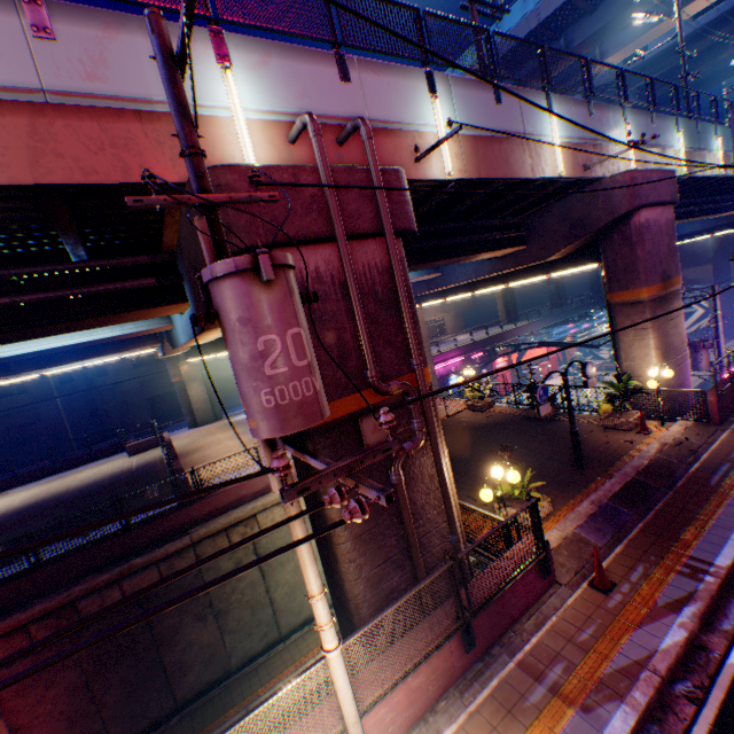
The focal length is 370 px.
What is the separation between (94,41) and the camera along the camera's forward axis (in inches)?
217

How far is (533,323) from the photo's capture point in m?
44.8

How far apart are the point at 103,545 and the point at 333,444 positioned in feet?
36.5

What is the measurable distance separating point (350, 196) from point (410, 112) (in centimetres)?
355

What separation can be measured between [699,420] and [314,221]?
1459 centimetres

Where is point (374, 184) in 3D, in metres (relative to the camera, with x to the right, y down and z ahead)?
(0.14, -3.49, 6.99)

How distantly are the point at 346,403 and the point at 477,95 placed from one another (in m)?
9.10

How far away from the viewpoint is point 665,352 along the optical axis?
1427 cm

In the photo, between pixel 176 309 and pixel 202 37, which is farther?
pixel 176 309

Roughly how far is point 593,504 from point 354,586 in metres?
6.85

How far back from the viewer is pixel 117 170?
18.6 feet

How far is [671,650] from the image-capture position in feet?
19.8

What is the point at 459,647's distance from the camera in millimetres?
6367

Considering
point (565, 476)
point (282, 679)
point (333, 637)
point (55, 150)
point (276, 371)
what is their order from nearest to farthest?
point (276, 371) < point (333, 637) < point (55, 150) < point (565, 476) < point (282, 679)

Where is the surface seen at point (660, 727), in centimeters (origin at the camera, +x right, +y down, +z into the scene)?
(420, 517, 526)

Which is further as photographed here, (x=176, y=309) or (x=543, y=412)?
(x=543, y=412)

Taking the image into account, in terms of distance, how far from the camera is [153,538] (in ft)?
43.5

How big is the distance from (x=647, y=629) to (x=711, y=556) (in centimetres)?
257

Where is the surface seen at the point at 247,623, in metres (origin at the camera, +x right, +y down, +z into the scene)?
(-4.83, 10.33, 14.80)

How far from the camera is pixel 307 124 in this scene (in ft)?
20.9

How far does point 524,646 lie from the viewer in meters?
6.69

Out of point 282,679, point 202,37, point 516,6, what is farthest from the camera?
point 516,6

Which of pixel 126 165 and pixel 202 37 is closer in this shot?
pixel 126 165
